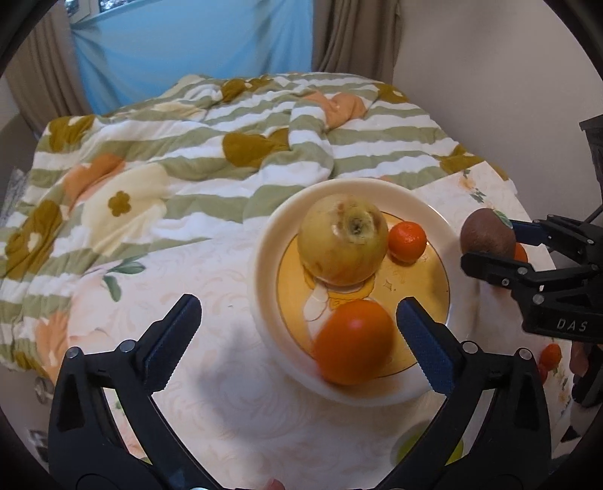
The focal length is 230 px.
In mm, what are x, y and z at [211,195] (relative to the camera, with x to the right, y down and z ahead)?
(-198, -80, 493)

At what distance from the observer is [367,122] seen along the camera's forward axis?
69.9 cm

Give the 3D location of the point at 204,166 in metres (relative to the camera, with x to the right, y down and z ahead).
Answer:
(-0.235, -0.158, 0.519)

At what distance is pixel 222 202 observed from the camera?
1.572 ft

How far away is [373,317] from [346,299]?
0.186 ft

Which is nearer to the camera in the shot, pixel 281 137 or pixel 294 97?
pixel 281 137

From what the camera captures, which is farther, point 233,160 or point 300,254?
point 233,160

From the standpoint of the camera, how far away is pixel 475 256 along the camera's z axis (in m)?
0.12

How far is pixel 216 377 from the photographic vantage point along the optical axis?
0.489ft

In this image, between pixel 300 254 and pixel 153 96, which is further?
pixel 153 96

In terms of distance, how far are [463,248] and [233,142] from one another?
1.758 ft

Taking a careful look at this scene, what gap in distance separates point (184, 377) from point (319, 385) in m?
0.11

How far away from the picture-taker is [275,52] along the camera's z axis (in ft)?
3.32

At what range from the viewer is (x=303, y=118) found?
0.58 metres

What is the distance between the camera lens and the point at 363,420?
131mm

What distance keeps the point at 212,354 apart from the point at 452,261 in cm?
23.3

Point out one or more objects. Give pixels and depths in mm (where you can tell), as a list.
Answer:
- large orange (352, 341): 121 mm
- small mandarin (407, 241): 186 mm
- green fruit (410, 441)
- plate (264, 241): 182 mm
- yellowish apple (343, 239): 151 mm

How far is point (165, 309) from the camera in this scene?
177 mm
